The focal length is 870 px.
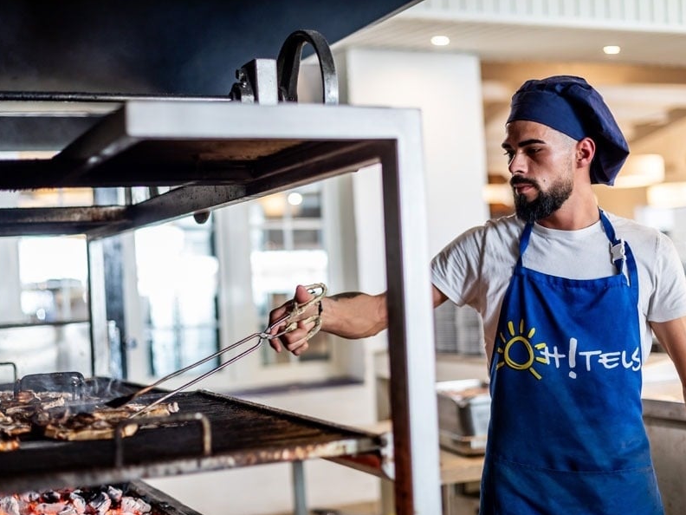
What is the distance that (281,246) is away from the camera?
5.89 meters

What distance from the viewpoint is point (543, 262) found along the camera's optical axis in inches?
79.6

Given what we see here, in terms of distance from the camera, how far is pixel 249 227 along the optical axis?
5695 mm

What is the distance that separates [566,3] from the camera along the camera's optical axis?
5.08 m

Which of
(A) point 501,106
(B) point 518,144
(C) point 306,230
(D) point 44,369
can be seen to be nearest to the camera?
(B) point 518,144

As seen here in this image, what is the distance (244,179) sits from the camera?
1564 mm

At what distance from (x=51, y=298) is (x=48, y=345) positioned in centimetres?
275

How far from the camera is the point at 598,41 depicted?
5498 mm

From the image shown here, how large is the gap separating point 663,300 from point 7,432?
4.60 feet

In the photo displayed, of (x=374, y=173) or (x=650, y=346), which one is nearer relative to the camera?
(x=650, y=346)

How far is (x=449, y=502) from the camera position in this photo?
3428 millimetres

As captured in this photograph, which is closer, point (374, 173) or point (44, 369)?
point (44, 369)

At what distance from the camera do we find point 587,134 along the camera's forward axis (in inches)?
81.1

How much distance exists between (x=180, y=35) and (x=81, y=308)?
3927mm

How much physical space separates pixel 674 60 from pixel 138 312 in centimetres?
393

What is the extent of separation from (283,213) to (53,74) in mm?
4166

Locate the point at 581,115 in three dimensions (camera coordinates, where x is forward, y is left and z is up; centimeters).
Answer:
(205, -56, 33)

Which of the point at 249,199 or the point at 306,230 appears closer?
the point at 249,199

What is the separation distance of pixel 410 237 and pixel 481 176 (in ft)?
16.4

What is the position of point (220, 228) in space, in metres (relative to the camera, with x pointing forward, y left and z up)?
(5.63, 0.79, 0.19)

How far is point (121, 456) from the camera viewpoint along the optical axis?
1046mm

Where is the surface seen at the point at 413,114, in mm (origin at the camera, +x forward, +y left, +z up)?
(1091, -88, 179)

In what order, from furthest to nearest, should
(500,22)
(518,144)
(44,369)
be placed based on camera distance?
(500,22), (44,369), (518,144)
